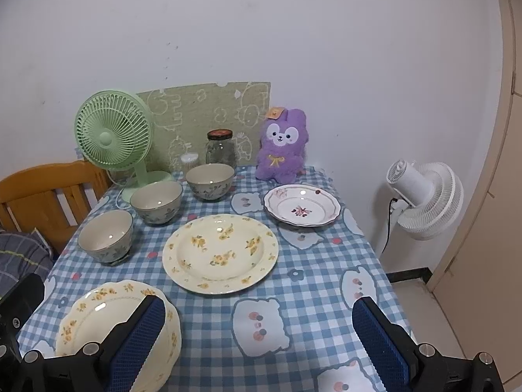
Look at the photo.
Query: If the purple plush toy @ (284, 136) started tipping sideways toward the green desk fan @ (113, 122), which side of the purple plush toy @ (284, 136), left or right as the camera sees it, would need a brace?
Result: left
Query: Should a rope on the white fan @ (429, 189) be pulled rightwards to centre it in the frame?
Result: no
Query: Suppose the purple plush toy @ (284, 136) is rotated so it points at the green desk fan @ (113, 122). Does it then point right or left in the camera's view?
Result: left
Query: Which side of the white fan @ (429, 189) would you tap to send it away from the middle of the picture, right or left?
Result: left
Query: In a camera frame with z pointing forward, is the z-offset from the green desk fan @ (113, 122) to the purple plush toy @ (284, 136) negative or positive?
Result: positive
